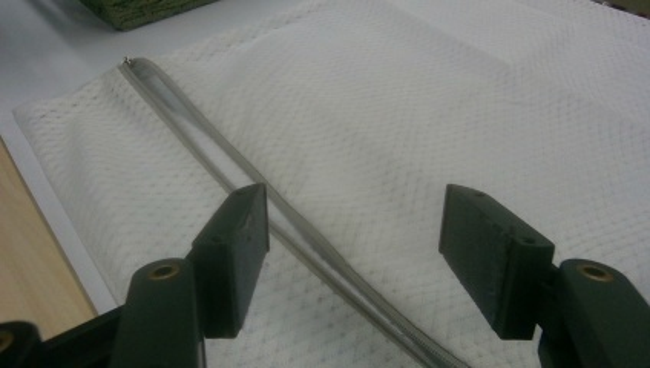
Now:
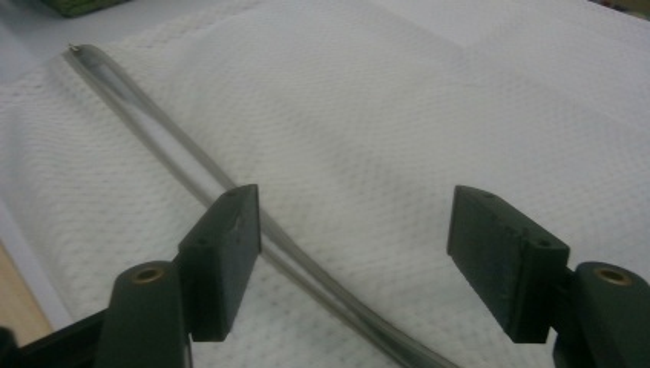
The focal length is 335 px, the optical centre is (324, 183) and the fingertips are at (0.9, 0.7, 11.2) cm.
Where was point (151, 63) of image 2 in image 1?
[200, 76]
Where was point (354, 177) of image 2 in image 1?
[404, 195]
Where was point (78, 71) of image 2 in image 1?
[133, 83]
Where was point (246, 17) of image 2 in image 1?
[288, 31]
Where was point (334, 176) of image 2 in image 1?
[384, 194]
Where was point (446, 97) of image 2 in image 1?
[494, 115]
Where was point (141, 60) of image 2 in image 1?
[191, 73]
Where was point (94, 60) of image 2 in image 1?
[145, 72]
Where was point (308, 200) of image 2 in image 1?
[359, 217]
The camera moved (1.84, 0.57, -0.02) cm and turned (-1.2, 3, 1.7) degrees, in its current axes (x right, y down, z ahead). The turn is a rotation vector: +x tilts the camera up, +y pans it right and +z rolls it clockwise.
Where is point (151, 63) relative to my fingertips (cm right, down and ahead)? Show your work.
Same point in image 1: (200, 76)
Lens distortion: small, but the point shifts too little to triangulate reliably
Depth ≈ 24.6 cm
Right of the camera ≈ -12.9 cm
Down from the camera ≈ -8.9 cm
From the fingertips = (right, down, depth) − fingertips = (-12.9, -8.9, 24.6) − (0.9, 0.7, 11.2) = (-13.8, -9.6, 13.4) cm
Between the fingers? no
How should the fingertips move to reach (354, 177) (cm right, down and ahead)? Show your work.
Same point in image 1: (404, 195)
Lens distortion: small
With the camera's turn undone = (404, 195) rotated by (1.2, -3, -1.7) degrees = (386, 186)
Parallax in x = 386 − 354 = 32 px
Pixels from centre = 386 − 324 = 62 px
Depth = (focal length × move right − pixels from centre × move ahead) / parallax = (335 × 1.84 − 62 × (-0.02)) / 32 = (616.4 − (-1.24)) / 32 = 617.64 / 32 = 19.3 cm
Right of the camera = (x − centre x) × depth / focal length = (354 − 324) × 19.3 / 335 = 1.7 cm
Down from the camera = (y − centre y) × depth / focal length = (177 − 183) × 19.3 / 335 = -0.3 cm
From the fingertips = (right, down, depth) − fingertips = (1.7, -0.3, 19.3) − (0.9, 0.7, 11.2) = (0.8, -1.0, 8.1) cm
Between the fingers? no
